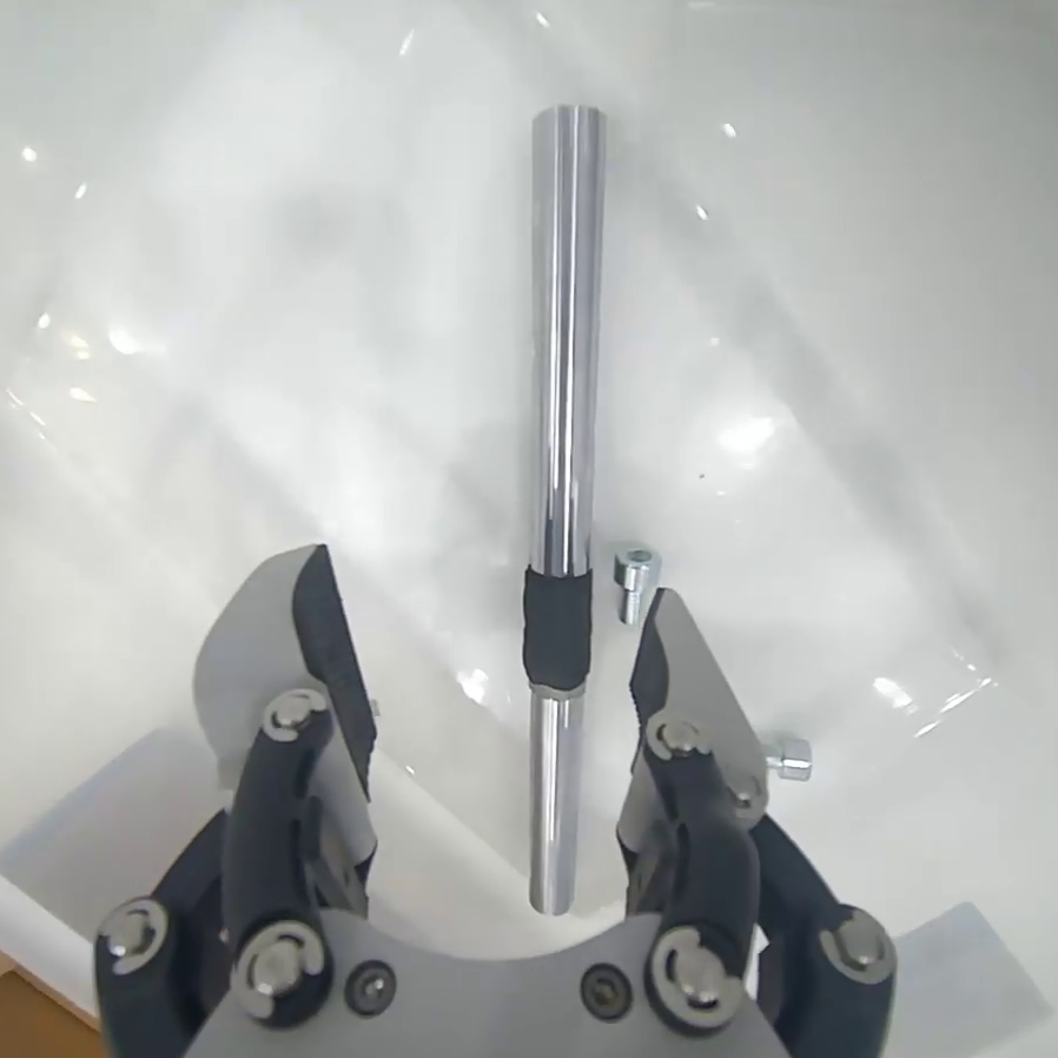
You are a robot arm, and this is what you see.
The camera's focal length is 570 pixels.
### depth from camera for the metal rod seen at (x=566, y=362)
about 127 millimeters

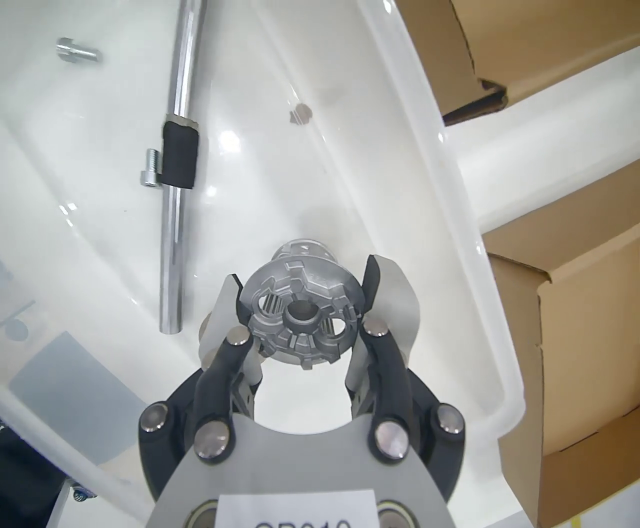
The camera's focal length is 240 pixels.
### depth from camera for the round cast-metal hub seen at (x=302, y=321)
about 111 millimeters

